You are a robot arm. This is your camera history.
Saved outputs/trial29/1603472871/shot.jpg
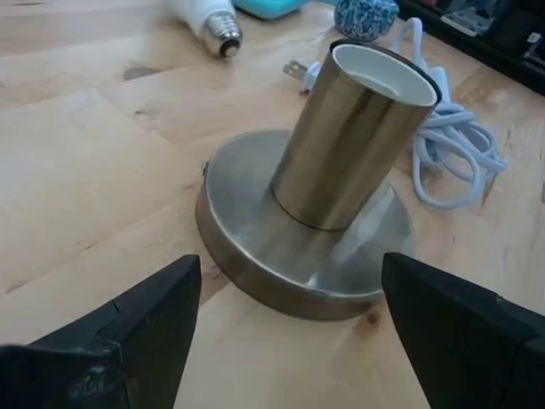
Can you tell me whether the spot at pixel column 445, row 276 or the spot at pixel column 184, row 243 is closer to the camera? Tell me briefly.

Should be the spot at pixel column 445, row 276.

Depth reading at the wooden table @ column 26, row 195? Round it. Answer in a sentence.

I'd say 5 inches.

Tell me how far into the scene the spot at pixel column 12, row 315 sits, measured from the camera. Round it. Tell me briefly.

Depth: 4 inches.

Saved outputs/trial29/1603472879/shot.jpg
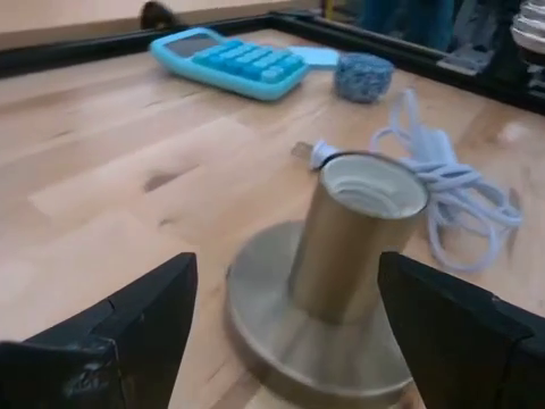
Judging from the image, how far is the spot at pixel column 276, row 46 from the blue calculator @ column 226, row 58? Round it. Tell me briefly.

roughly 8 inches

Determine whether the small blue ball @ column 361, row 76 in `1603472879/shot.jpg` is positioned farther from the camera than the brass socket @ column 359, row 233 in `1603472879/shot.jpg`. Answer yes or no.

Yes

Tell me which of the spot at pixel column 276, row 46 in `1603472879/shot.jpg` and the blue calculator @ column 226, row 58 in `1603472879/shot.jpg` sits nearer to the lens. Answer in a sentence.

The blue calculator @ column 226, row 58 in `1603472879/shot.jpg` sits closer.

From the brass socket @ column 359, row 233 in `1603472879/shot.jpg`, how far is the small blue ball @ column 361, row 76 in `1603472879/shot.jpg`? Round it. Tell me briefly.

About 12 inches apart.

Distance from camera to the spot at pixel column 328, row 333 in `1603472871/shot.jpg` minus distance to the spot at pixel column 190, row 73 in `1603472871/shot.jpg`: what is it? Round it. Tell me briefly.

-4 inches, approximately.

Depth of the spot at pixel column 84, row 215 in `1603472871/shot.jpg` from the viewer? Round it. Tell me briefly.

Roughly 5 inches.

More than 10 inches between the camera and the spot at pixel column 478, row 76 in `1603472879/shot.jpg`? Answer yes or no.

Yes

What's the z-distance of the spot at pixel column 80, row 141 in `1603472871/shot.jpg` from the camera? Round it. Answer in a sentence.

The depth is 6 inches.

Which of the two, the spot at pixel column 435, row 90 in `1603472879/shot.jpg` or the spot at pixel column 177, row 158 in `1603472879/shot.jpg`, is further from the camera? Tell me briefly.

The spot at pixel column 435, row 90 in `1603472879/shot.jpg`, I'd say.

